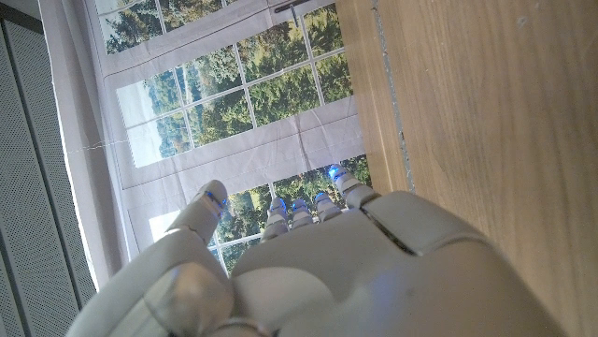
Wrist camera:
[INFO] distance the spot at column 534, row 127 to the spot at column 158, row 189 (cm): 75
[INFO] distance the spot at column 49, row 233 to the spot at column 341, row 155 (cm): 144
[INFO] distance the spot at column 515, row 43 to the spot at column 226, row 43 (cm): 63
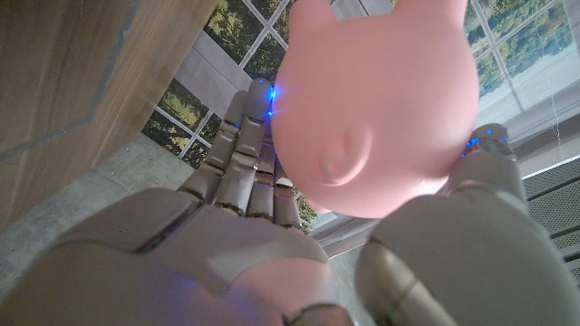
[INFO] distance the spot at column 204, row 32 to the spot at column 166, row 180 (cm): 39
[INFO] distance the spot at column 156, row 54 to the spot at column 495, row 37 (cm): 70
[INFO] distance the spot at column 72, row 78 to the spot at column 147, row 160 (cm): 40
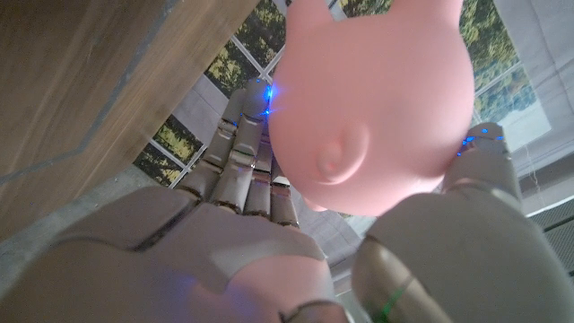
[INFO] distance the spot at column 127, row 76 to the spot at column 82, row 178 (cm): 25
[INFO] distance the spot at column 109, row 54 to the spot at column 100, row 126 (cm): 14
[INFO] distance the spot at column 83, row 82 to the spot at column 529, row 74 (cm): 80
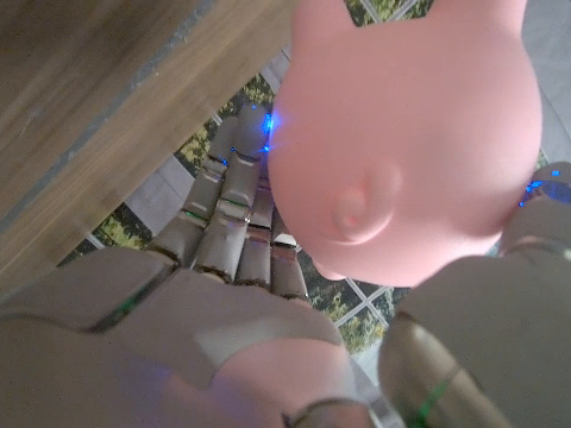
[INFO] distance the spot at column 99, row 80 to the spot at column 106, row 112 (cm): 5
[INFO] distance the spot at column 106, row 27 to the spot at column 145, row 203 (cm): 42
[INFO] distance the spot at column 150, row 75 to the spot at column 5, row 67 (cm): 12
